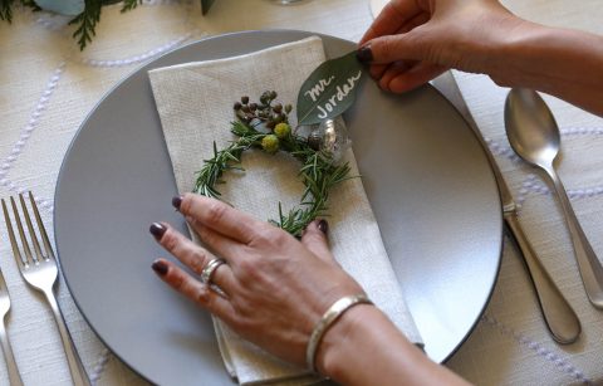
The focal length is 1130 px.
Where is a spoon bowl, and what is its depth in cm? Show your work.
Position in the image: (532, 127)
Opposite edges: (515, 88), (547, 165)
Apparent size = sqrt((547 - 515)**2 + (165 - 88)**2) = 83 px
Real size ~ 5.8 cm
Distance = focal length * real size / apparent size = 1130 * 5.8 / 83 = 79.0 cm
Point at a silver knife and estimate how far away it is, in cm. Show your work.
Position in the image: (537, 269)
Opposite edges: (444, 73), (572, 342)
Apparent size = sqrt((572 - 444)**2 + (342 - 73)**2) = 298 px
Real size ~ 19.1 cm
Distance = focal length * real size / apparent size = 1130 * 19.1 / 298 = 72.4 cm
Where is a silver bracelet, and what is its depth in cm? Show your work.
Position in the image: (329, 322)
Opposite edges: (305, 360), (357, 294)
Apparent size = sqrt((357 - 305)**2 + (360 - 294)**2) = 84 px
Real size ~ 4.8 cm
Distance = focal length * real size / apparent size = 1130 * 4.8 / 84 = 64.6 cm
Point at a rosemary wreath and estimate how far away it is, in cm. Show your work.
Position in the image: (273, 141)
Opposite edges: (230, 130), (328, 194)
Apparent size = sqrt((328 - 230)**2 + (194 - 130)**2) = 117 px
Real size ~ 7.5 cm
Distance = focal length * real size / apparent size = 1130 * 7.5 / 117 = 72.4 cm
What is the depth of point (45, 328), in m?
0.706
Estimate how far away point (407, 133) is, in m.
0.755
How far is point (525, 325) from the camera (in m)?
0.719
